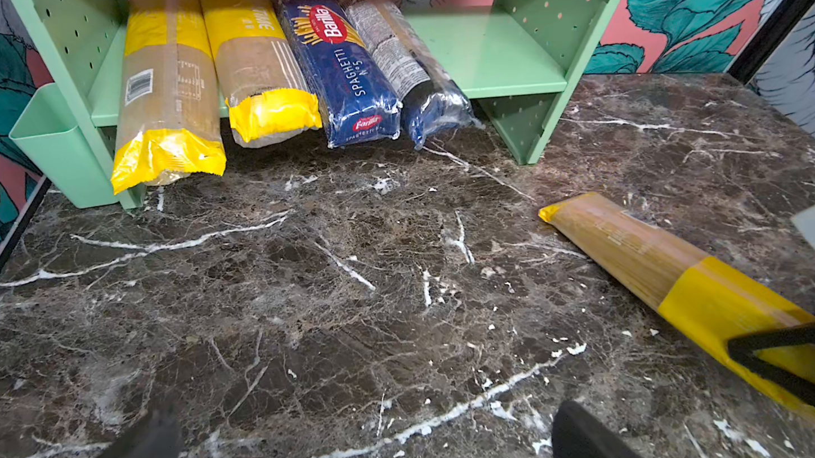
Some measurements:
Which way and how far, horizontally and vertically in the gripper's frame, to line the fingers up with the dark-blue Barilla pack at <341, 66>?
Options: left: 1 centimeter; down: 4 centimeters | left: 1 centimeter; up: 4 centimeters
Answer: left: 1 centimeter; up: 4 centimeters
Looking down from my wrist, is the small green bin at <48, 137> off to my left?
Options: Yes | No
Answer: Yes
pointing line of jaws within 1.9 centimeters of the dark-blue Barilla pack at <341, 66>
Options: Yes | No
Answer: No
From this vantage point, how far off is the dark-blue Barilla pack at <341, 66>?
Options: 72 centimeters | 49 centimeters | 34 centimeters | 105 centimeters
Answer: 34 centimeters
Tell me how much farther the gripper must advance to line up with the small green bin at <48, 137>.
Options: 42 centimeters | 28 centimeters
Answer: 28 centimeters
